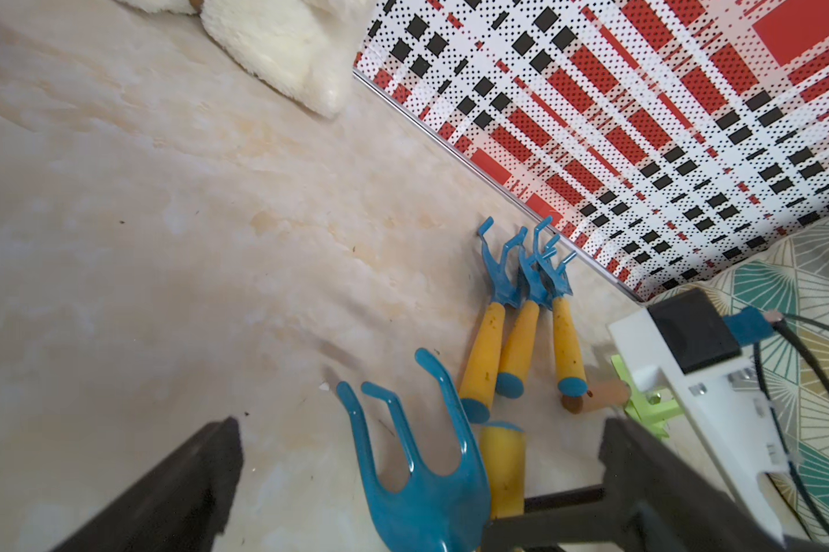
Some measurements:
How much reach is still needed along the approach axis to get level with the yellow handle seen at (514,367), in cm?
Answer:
17.2
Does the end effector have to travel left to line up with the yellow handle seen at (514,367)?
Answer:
No
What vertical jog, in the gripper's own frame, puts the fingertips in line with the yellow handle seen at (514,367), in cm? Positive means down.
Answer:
15.7
